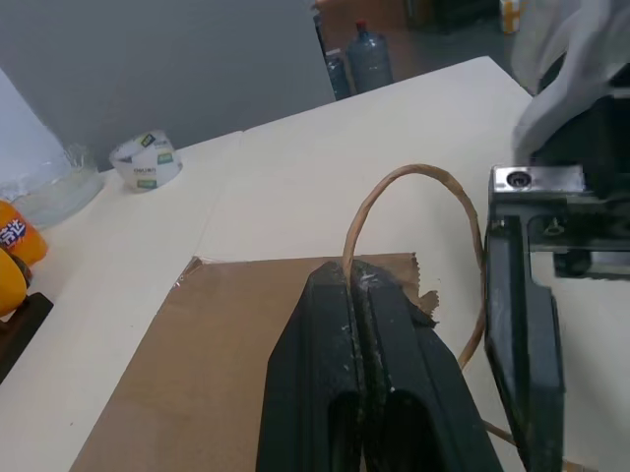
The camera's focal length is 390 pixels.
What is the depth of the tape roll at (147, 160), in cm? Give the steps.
Real span: about 8.5 cm
Edge pixels: (121, 176), (172, 147)
Apparent span = sqrt((172 - 121)^2 + (176 - 147)^2) = 59 px
Distance = focal length * real span / apparent span = 390 * 8.5 / 59 = 56.2 cm
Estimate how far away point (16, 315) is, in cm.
38.8
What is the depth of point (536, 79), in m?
0.146
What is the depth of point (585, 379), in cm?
19.7
